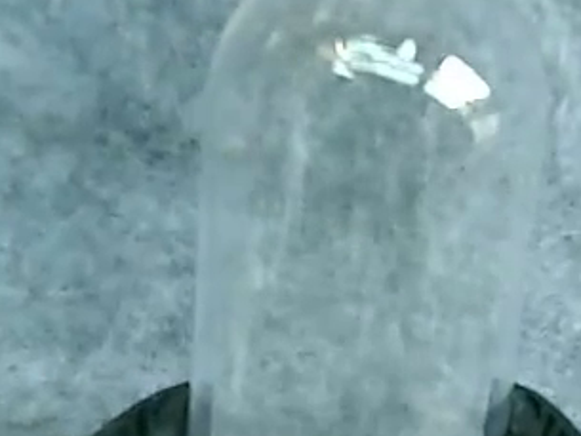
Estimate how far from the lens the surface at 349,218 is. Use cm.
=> 12.8 cm
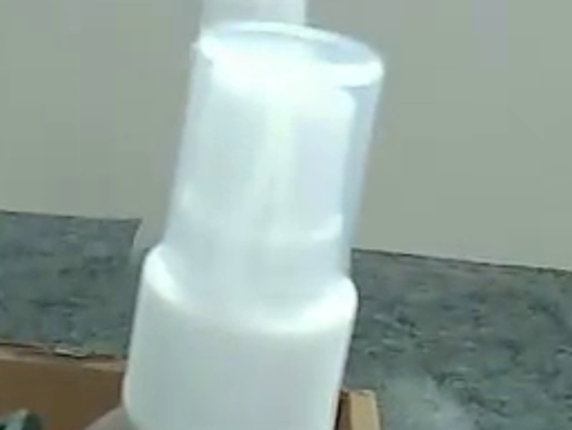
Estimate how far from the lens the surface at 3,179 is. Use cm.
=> 39.1 cm
